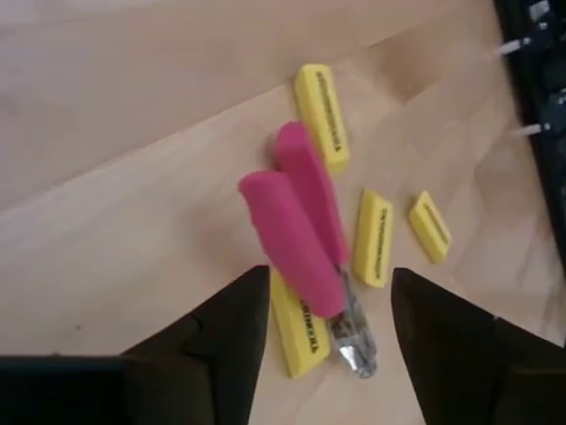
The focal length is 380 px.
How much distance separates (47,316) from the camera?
4.66 inches

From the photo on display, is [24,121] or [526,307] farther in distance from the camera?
[526,307]

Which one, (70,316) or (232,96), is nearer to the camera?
(70,316)

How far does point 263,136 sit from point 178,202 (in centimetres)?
5.6

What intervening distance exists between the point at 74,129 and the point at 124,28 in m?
0.044

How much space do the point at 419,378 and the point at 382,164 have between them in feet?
0.605

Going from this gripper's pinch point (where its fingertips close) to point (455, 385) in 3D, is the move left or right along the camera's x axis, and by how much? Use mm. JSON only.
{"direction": "right", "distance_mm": 19}

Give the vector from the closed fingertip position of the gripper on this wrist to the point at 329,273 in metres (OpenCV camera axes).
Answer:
(0.006, 0.005, 0.051)

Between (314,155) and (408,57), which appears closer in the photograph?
(314,155)

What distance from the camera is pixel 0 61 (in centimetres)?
11.7

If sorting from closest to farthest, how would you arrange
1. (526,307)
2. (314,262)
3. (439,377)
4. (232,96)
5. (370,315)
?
1. (439,377)
2. (314,262)
3. (232,96)
4. (370,315)
5. (526,307)

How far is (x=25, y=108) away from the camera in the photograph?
0.120 m

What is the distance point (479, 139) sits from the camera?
377mm

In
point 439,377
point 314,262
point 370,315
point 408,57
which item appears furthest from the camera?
point 408,57

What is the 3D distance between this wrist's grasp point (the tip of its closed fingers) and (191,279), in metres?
0.066

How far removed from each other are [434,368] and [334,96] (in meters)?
0.160

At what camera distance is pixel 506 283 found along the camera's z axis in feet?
1.283

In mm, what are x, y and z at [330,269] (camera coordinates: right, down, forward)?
(20, 24, 161)

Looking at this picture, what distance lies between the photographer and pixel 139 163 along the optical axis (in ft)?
0.469

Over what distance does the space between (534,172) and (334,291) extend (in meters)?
0.474

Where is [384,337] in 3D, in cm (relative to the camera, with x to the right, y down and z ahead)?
(6.4, 7.8, 23.7)

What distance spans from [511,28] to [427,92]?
25.5 centimetres

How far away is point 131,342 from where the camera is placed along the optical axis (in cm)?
13.4

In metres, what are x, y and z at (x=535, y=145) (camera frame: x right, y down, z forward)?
(0.340, -0.090, 0.500)

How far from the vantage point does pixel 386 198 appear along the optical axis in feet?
0.827

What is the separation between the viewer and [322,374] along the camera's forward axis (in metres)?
0.197

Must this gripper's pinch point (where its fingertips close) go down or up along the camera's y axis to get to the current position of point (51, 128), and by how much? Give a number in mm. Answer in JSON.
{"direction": "up", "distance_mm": 47}
